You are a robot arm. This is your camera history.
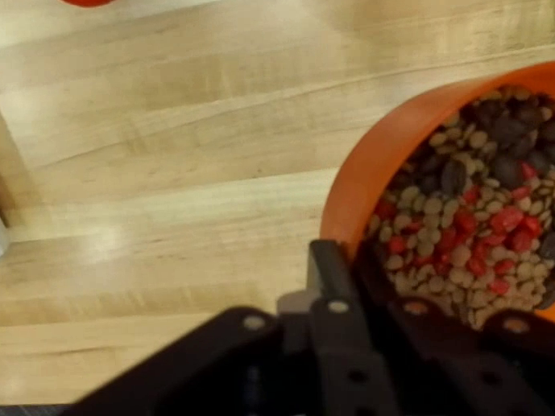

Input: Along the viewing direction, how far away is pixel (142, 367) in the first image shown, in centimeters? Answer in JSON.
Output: {"result_cm": 10.3}
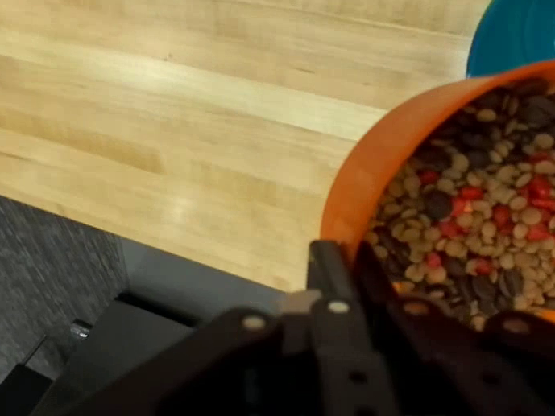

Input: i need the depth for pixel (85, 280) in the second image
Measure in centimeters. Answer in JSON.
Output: {"result_cm": 251.7}
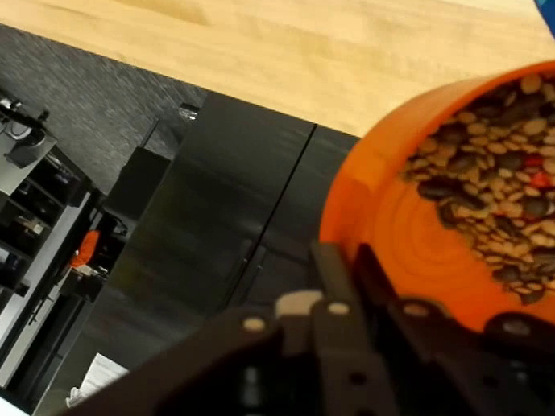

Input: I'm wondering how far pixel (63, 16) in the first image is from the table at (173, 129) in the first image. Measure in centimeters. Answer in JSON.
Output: {"result_cm": 8.4}
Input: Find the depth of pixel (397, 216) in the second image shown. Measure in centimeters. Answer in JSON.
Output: {"result_cm": 18.9}
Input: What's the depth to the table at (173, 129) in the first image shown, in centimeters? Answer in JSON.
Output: {"result_cm": 34.3}
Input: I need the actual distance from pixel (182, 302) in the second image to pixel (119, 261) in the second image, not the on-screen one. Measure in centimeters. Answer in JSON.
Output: {"result_cm": 30.1}
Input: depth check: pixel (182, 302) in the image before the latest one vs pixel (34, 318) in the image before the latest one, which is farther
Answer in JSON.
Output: {"result": "pixel (34, 318) in the image before the latest one"}
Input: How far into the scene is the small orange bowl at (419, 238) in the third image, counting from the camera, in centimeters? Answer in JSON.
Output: {"result_cm": 19.6}
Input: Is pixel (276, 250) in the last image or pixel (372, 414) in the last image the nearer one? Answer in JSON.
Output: {"result": "pixel (372, 414) in the last image"}
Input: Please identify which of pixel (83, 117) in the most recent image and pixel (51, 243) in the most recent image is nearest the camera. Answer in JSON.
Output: {"result": "pixel (83, 117) in the most recent image"}
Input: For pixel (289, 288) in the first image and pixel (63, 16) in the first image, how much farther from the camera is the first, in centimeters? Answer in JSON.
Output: {"result_cm": 8.7}
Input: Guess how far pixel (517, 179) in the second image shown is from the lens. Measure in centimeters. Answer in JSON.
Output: {"result_cm": 18.9}
